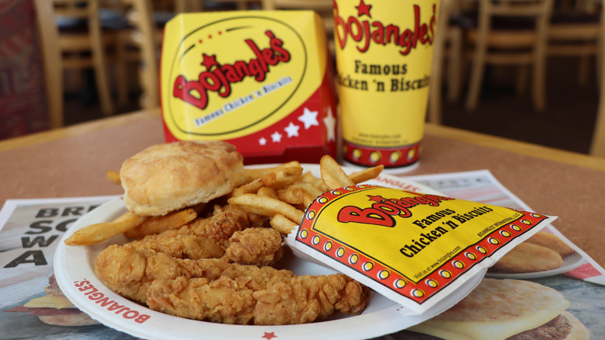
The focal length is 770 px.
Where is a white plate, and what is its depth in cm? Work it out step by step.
Pixel: (197, 329)
Edge pixels: (60, 286), (467, 292)
Size in the image = sqrt((467 - 60)^2 + (292 - 286)^2) = 407 px
Real size ≈ 22.5 cm
Depth = focal length * real size / size in the image = 770 * 22.5 / 407 = 42.6 cm
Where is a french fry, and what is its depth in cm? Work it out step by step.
Pixel: (105, 230)
Edge pixels: (65, 243), (147, 216)
Size in the image = sqrt((147 - 65)^2 + (243 - 216)^2) = 86 px
Real size ≈ 5.7 cm
Depth = focal length * real size / size in the image = 770 * 5.7 / 86 = 51.0 cm
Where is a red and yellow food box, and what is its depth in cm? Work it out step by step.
Pixel: (250, 84)
Edge pixels: (161, 54), (335, 112)
Size in the image = sqrt((335 - 161)^2 + (112 - 54)^2) = 183 px
Real size ≈ 16.0 cm
Depth = focal length * real size / size in the image = 770 * 16.0 / 183 = 67.3 cm
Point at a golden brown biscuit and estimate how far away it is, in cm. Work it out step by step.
Pixel: (180, 176)
Edge pixels: (122, 187), (242, 161)
Size in the image = sqrt((242 - 122)^2 + (187 - 161)^2) = 123 px
Real size ≈ 8.3 cm
Depth = focal length * real size / size in the image = 770 * 8.3 / 123 = 52.0 cm
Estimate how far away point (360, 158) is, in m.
0.69
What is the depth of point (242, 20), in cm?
67.7
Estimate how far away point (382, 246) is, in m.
0.44
